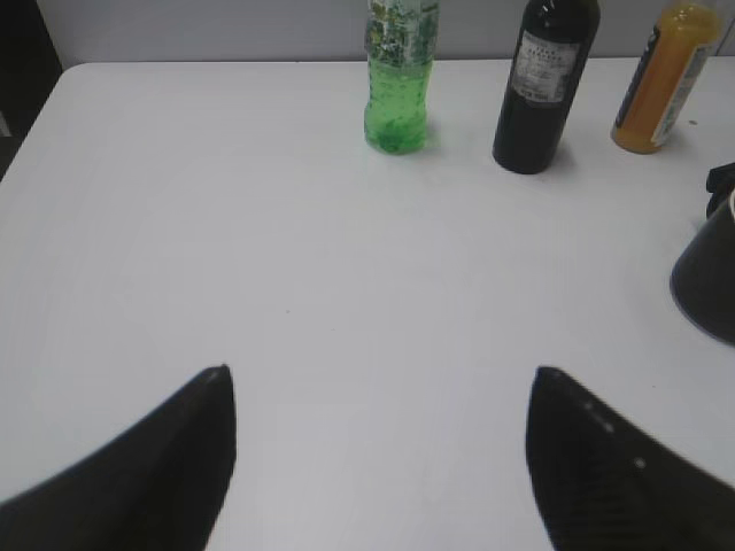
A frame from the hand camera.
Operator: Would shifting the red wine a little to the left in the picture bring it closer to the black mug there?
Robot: no
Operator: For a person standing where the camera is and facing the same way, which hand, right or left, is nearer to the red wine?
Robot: right
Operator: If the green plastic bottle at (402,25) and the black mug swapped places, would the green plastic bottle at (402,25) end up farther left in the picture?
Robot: no
